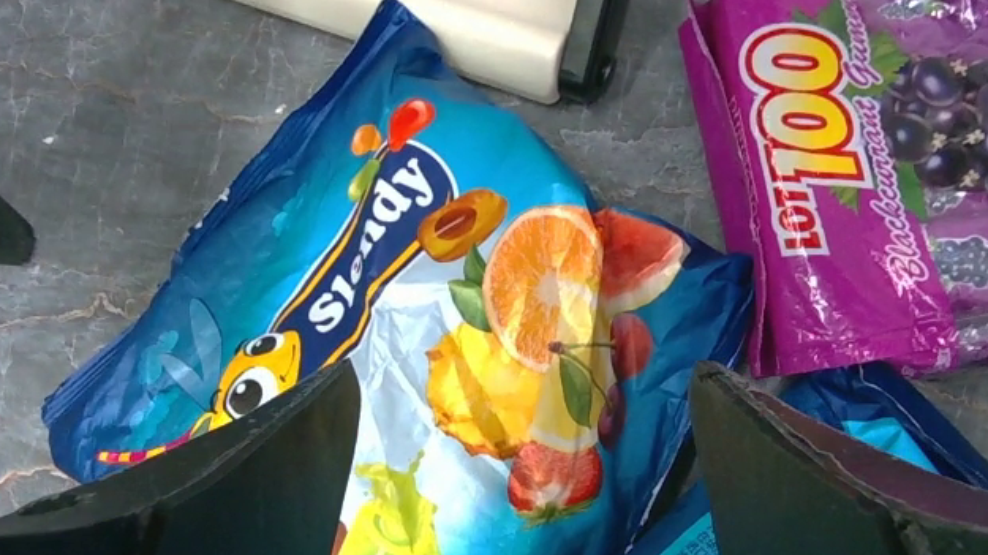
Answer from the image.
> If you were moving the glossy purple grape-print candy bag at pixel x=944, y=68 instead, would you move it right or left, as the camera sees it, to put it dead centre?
Left.
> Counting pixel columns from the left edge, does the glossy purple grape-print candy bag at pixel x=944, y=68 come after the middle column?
Yes.
